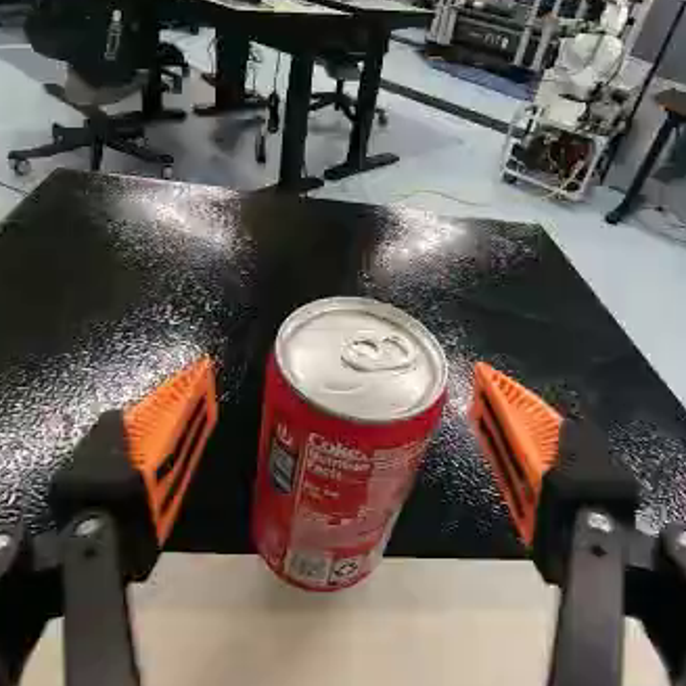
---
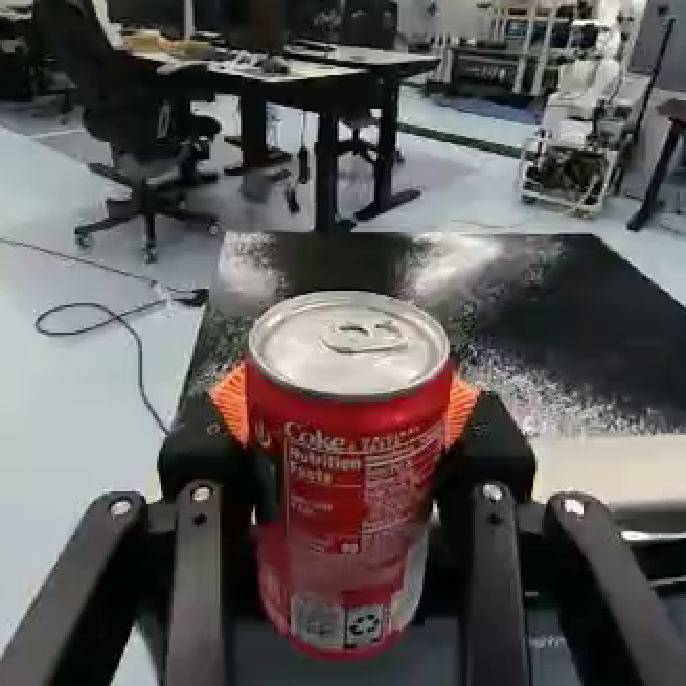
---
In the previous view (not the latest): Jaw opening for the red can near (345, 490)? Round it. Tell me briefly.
roughly 0.05 metres
